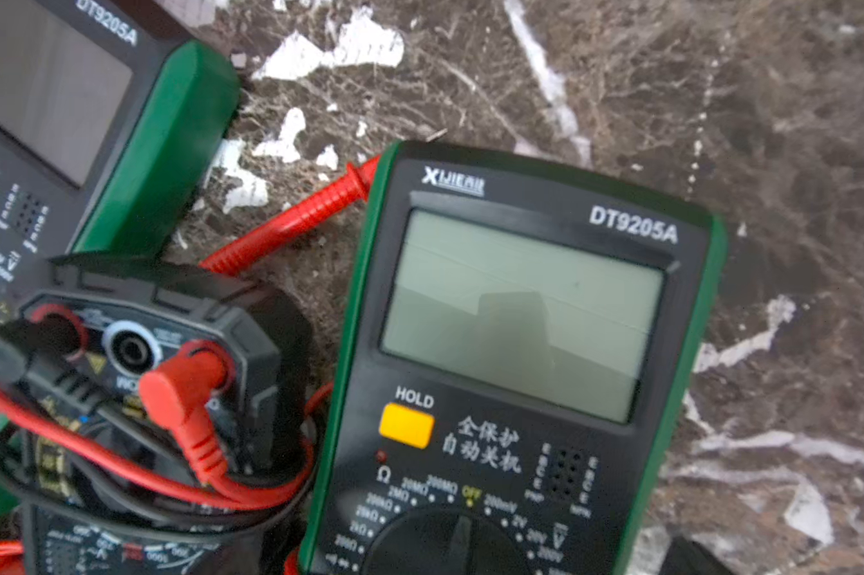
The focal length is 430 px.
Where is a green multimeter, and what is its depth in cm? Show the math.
Pixel: (535, 275)
Edge pixels: (338, 368), (663, 456)
Size in the image = sqrt((663 - 338)^2 + (456 - 368)^2) = 337 px
True size ≈ 7.3 cm
Distance = focal length * true size / size in the image = 430 * 7.3 / 337 = 9.3 cm
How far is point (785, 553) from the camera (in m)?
0.125
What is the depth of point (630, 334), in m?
0.091
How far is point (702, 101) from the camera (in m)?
0.121
